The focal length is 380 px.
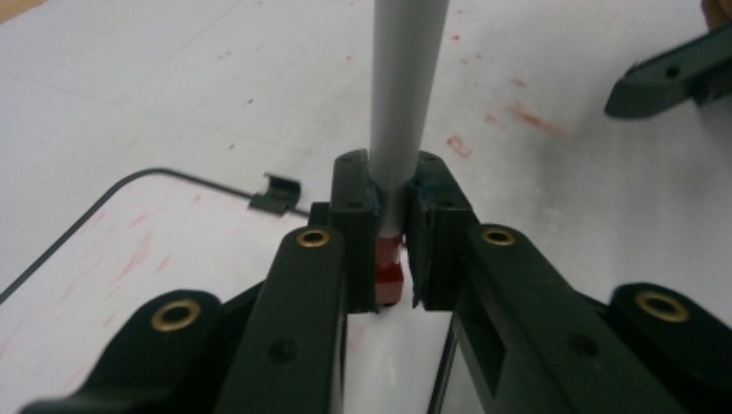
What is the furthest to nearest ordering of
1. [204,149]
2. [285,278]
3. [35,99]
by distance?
[35,99], [204,149], [285,278]

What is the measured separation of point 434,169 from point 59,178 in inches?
7.35

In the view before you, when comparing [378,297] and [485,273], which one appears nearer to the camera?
[485,273]

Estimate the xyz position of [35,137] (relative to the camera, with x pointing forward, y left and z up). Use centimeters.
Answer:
(20.2, 17.9, 3.8)

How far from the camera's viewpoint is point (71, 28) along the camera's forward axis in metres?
0.275

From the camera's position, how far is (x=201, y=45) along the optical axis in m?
0.256

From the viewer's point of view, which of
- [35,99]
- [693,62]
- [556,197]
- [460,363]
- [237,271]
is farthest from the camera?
[35,99]

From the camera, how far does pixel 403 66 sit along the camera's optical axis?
0.243ft

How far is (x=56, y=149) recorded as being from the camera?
0.195m

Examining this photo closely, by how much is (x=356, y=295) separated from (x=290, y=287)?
0.025m

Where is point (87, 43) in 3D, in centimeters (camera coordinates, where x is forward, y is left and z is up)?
(26.1, 19.6, 11.5)

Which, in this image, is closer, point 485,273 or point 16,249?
point 485,273

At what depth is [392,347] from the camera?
0.125 m

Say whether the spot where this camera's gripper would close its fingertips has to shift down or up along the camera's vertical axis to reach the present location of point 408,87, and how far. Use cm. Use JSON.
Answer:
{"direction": "up", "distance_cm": 2.0}

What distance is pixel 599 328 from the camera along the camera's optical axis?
0.053m

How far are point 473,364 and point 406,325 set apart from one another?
5.6cm

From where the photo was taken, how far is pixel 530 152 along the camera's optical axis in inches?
7.18

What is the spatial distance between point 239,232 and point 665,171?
195mm

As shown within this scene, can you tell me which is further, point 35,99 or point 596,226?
point 35,99

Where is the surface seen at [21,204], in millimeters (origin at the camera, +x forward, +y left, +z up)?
(172, 160, 1)

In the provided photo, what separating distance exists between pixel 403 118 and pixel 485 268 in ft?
0.121

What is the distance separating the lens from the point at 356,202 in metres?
0.085

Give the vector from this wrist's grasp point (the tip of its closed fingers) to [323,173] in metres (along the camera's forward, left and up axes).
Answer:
(0.070, 0.025, 0.011)

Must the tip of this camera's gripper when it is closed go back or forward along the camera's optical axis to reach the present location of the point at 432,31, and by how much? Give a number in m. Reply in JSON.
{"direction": "back", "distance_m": 0.038}

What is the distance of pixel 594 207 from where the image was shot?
0.528 feet

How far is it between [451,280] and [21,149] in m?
0.234

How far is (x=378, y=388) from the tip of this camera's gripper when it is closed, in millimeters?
63
